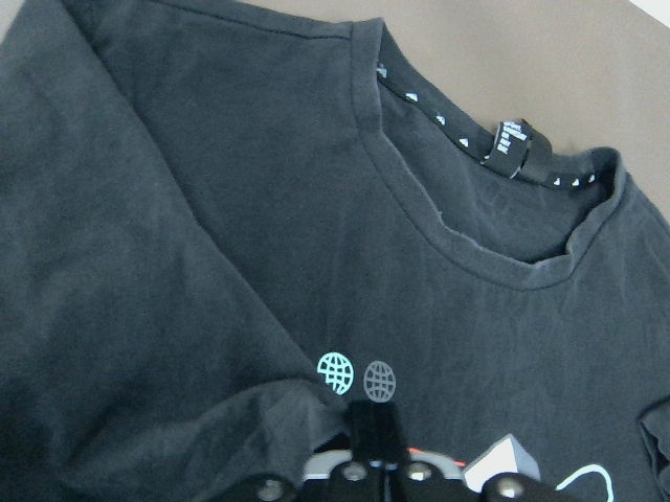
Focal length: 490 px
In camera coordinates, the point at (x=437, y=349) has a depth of 23.9 centimetres.
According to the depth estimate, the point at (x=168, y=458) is 14.8 centimetres from the camera.
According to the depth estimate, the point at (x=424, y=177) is 26.3 centimetres from the camera.
